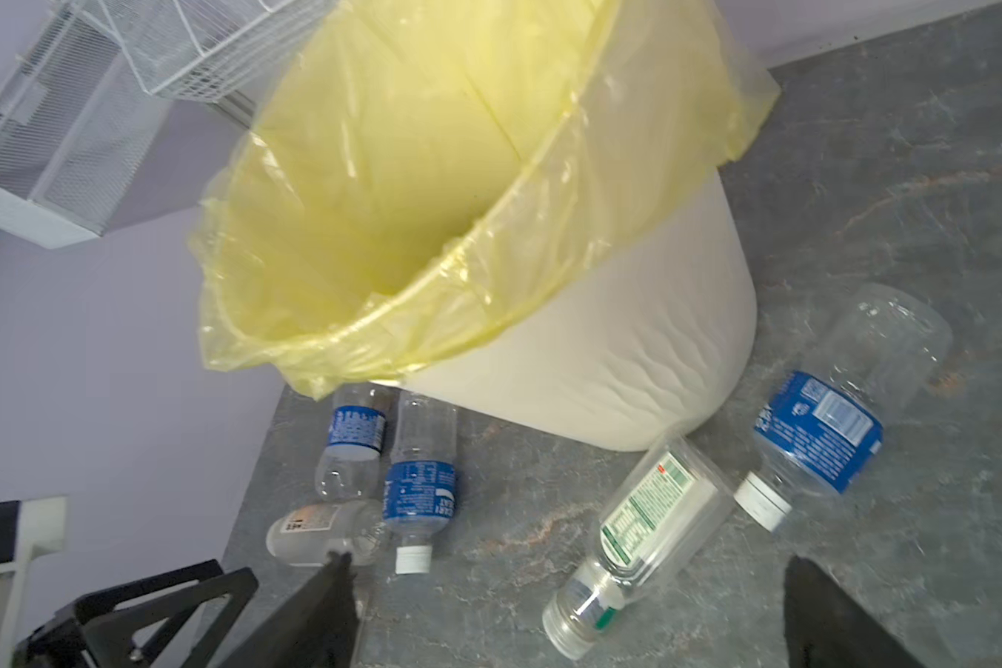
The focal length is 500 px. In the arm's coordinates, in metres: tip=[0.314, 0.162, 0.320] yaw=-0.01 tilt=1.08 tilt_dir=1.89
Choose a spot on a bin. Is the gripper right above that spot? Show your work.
Bin: pixel (618, 352)
Spot straight below the gripper: (808, 599)
Error right in the image ≈ -0.041 m
Error up in the image ≈ 0.104 m
Image right, in the arm's axes = (cos(yaw), sin(yaw)) = (cos(-0.01), sin(-0.01)) = (1.000, -0.010)
Image up, in the arm's axes = (-sin(yaw), cos(yaw)) = (0.010, 1.000)
Move = error right × image right + error up × image up = -0.041 × (1.000, -0.010) + 0.104 × (0.010, 1.000) = (-0.040, 0.104) m
Goal = tip + move = (0.314, 0.162) + (-0.040, 0.104) = (0.274, 0.266) m
Length of the move = √((-0.040)² + 0.104²) = 0.111 m
Lined up (within 0.02 m)? 0.111 ≥ 0.02, so no
